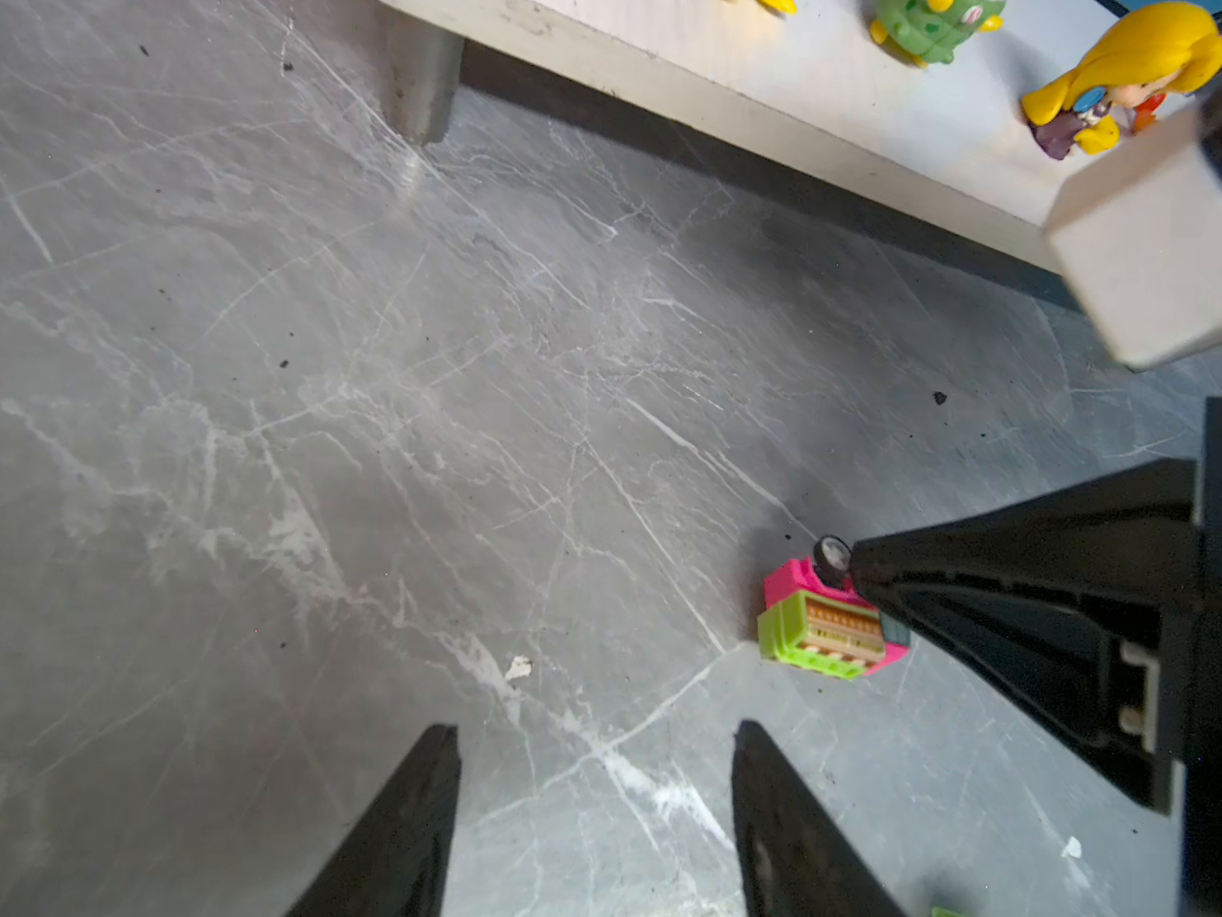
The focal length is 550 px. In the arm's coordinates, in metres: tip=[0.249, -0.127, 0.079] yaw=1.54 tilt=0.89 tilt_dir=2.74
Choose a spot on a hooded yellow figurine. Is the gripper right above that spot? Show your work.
Hooded yellow figurine: pixel (1163, 49)
Where the gripper would land: (488, 717)
Error right in the image ≈ 0.213 m
Error up in the image ≈ 0.213 m
Image right, in the arm's axes = (cos(yaw), sin(yaw)) = (cos(1.54), sin(1.54)) = (0.031, 1.000)
Image up, in the arm's axes = (-sin(yaw), cos(yaw)) = (-1.000, 0.031)
Move = error right × image right + error up × image up = 0.213 × (0.031, 1.000) + 0.213 × (-1.000, 0.031) = (-0.206, 0.220) m
Target = tip + move = (0.249, -0.127) + (-0.206, 0.220) = (0.043, 0.093) m
Length of the move = √((-0.206)² + 0.220²) = 0.301 m
Lined up (within 0.02 m)? 0.301 ≥ 0.02, so no
